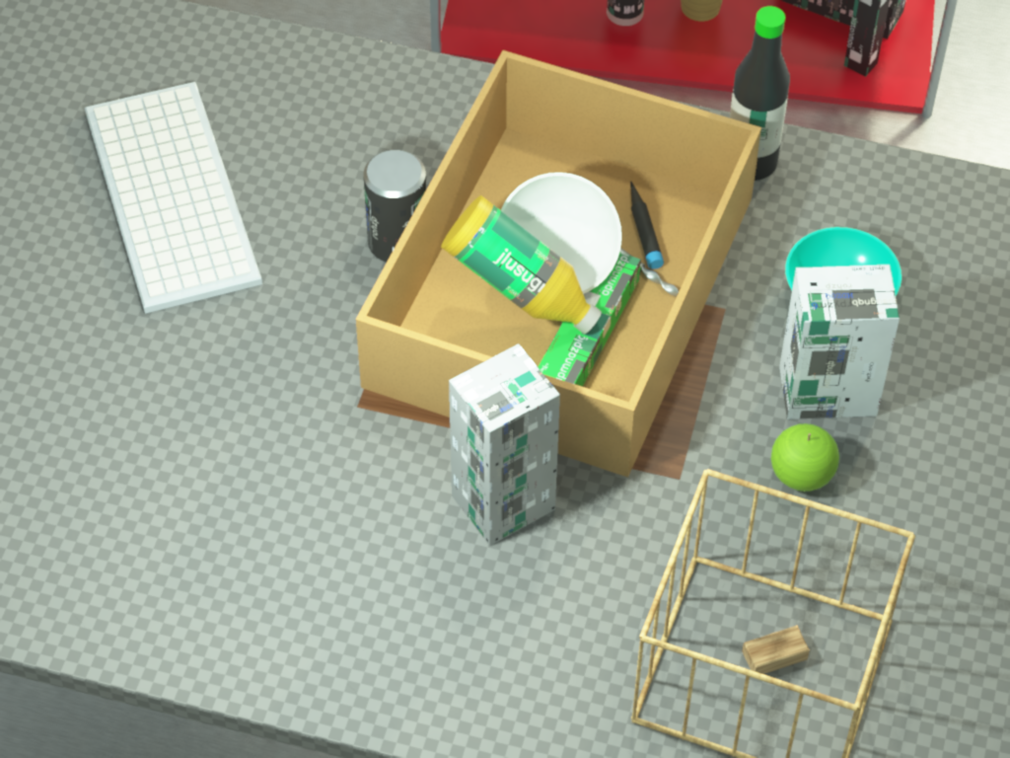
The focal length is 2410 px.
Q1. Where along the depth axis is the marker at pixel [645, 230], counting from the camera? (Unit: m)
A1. 2.64m

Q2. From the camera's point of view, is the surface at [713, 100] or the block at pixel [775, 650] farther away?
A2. The surface at [713, 100]

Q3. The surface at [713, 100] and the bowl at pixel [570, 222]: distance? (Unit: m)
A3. 1.37m

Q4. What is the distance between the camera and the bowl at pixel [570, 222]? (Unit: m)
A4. 2.59m

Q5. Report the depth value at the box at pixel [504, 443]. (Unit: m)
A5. 2.29m

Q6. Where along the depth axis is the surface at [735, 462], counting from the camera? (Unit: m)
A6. 2.49m

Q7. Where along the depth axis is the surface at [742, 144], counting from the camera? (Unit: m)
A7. 2.61m

